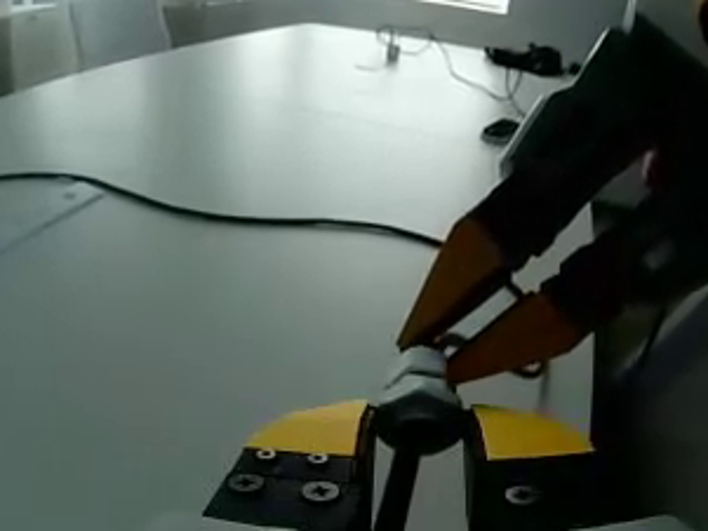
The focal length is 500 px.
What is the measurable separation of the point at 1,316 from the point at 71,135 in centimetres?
47.1

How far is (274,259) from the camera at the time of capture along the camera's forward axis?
48.8cm

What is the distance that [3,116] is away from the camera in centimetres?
78.5

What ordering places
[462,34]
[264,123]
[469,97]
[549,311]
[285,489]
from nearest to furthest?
[285,489] < [549,311] < [264,123] < [469,97] < [462,34]

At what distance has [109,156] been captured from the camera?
2.185 feet

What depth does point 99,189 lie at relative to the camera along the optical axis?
580 millimetres

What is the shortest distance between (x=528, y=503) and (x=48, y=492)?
0.305 metres

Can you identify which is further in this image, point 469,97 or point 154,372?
point 469,97

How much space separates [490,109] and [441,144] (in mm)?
304

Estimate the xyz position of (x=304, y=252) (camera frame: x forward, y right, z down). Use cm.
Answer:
(50.3, -5.0, -1.2)

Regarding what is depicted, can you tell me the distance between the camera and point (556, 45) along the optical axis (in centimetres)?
195.3

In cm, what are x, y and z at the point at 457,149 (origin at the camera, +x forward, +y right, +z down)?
(79.1, 17.0, -19.1)

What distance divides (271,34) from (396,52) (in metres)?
0.527

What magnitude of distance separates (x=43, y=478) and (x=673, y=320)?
1.498 feet

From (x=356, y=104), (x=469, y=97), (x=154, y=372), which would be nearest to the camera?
(x=154, y=372)

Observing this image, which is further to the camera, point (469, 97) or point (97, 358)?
point (469, 97)

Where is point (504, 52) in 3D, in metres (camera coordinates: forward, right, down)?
(1.562, 0.519, -0.737)

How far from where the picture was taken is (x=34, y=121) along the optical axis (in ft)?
2.535

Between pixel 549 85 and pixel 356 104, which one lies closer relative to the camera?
pixel 356 104

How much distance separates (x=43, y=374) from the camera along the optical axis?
0.327m

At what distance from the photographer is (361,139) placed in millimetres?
788

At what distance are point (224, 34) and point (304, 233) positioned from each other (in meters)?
2.437

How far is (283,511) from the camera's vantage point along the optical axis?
0.077 meters
